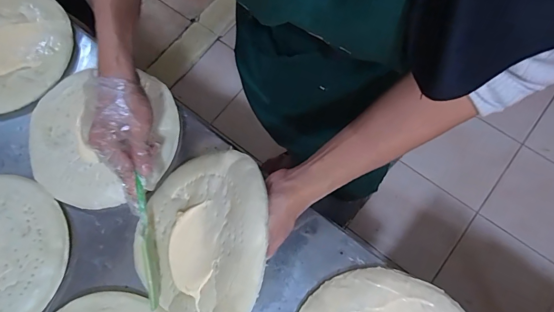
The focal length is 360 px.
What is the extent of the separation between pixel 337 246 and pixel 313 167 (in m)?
0.128

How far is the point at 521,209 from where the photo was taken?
122.8cm

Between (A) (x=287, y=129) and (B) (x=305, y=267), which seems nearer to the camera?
(B) (x=305, y=267)

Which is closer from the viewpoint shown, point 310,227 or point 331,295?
point 331,295

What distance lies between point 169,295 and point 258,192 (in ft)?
0.557

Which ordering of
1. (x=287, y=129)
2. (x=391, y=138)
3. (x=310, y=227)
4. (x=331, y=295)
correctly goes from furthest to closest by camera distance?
(x=287, y=129) > (x=310, y=227) > (x=331, y=295) > (x=391, y=138)

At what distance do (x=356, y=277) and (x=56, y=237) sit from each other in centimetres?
36.3

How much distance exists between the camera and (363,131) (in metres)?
0.353

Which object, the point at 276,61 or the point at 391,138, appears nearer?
the point at 391,138

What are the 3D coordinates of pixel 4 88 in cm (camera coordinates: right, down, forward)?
(-38.9, -9.6, 48.6)

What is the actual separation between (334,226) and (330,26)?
24.8cm

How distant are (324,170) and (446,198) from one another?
3.406 ft

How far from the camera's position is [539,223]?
3.975 feet

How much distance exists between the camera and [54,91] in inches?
19.21

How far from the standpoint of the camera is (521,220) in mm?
1210

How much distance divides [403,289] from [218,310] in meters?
0.200

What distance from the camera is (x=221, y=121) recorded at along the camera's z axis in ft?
4.401

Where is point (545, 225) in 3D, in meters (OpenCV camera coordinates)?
(0.842, 0.221, 1.211)

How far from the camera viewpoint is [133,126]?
36.5 centimetres

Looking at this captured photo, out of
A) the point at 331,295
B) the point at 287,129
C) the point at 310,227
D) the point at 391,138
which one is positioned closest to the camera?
the point at 391,138

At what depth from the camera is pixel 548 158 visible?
1.295m

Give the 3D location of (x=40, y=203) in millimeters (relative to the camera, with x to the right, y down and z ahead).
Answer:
(-304, 61, 437)

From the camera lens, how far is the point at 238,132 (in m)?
1.317
